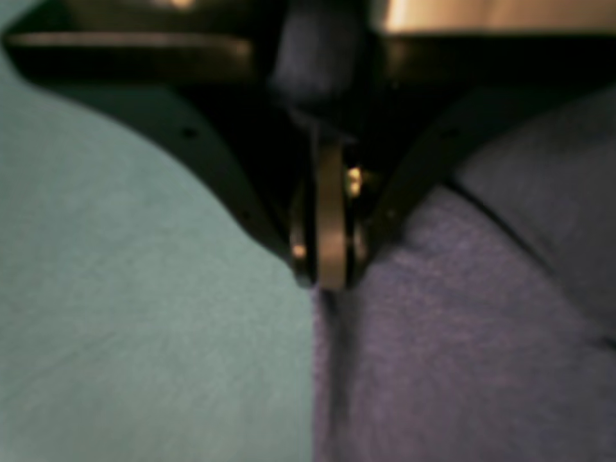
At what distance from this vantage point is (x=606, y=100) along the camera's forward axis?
0.15 meters

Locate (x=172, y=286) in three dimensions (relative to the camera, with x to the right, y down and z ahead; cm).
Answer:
(-4.9, 2.0, 12.4)

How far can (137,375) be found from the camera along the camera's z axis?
127 millimetres

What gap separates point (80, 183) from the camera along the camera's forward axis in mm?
114

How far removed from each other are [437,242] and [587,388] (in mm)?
115

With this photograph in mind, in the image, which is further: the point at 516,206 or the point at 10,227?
the point at 516,206

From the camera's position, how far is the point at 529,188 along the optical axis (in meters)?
0.15

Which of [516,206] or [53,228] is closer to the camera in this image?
[53,228]

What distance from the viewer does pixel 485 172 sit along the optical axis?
13.9cm

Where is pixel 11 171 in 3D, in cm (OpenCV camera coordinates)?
(-9.3, -1.9, 11.0)

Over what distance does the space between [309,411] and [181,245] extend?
85mm

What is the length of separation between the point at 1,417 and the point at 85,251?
0.219 ft

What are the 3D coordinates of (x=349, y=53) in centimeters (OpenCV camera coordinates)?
(1.5, -6.2, 11.9)

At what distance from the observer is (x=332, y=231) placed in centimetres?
9.4

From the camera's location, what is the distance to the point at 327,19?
4.57 inches

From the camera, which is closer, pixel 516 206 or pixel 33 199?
pixel 33 199

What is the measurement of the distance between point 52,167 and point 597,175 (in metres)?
0.22

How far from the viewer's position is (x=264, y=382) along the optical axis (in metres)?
0.14

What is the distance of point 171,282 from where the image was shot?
0.12m

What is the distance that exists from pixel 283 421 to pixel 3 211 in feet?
0.41

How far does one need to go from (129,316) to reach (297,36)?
0.373ft
